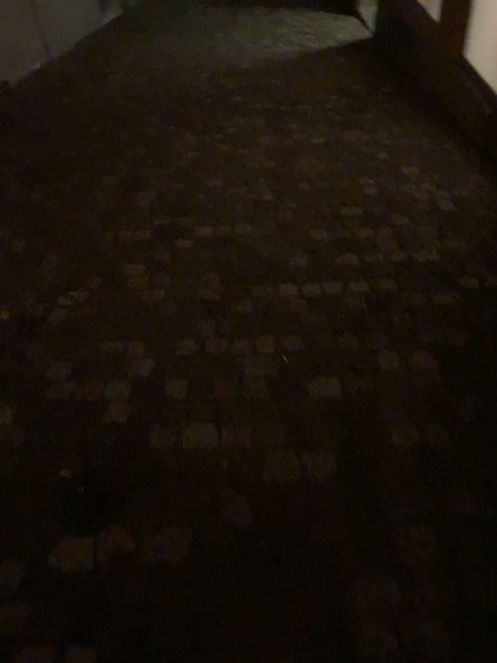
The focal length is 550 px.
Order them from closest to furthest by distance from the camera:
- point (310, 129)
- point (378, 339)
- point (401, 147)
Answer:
point (378, 339) → point (401, 147) → point (310, 129)

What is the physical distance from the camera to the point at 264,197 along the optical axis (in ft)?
8.93

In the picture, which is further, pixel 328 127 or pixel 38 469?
pixel 328 127

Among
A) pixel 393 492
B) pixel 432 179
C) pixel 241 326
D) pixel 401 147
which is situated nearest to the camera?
pixel 393 492

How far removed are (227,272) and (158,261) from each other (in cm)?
32

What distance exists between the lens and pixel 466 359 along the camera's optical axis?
5.54ft

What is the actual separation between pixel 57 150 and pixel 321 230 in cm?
195

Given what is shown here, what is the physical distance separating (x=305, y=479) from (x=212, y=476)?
9.5 inches

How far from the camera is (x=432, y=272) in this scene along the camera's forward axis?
2.06 meters

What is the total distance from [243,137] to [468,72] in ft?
4.35

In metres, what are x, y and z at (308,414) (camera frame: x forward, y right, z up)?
(1.56, 0.17, -0.26)

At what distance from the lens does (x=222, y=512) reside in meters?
1.34

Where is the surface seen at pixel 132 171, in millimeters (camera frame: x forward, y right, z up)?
(3123, -659, 878)

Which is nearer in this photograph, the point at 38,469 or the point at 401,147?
the point at 38,469

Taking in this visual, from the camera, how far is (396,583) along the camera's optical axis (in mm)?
1158

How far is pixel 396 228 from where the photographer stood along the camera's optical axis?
2357mm

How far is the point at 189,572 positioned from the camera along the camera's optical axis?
4.02ft

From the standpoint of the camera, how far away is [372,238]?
2.29 meters

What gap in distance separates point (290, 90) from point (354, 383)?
3.34 m

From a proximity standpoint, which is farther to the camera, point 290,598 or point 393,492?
point 393,492

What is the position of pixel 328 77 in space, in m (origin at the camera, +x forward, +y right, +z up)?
(4.63, 0.69, 2.09)

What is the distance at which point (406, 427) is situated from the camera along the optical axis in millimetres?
1490

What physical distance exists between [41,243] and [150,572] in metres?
1.73
